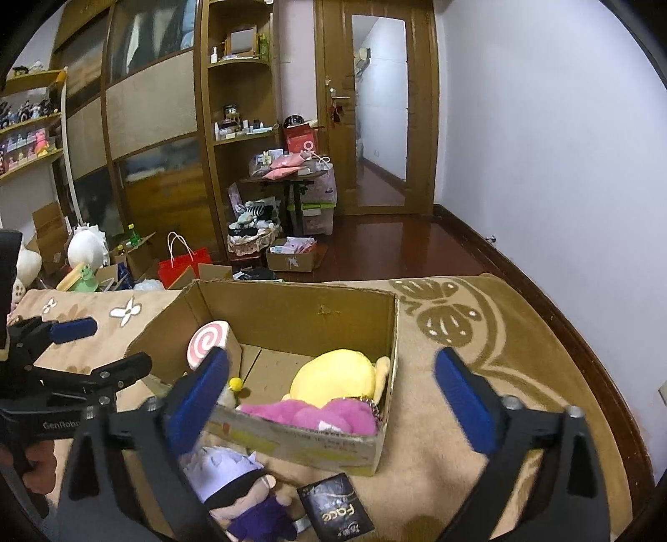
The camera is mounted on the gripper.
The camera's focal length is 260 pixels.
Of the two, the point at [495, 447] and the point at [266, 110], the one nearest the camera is the point at [495, 447].
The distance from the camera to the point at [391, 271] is 133.4 centimeters.
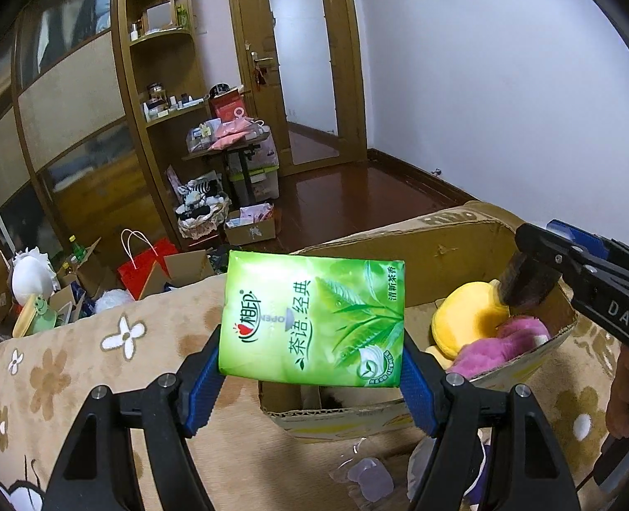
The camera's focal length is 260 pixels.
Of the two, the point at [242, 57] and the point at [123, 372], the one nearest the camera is the point at [123, 372].
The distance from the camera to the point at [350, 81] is 159.4 centimeters.
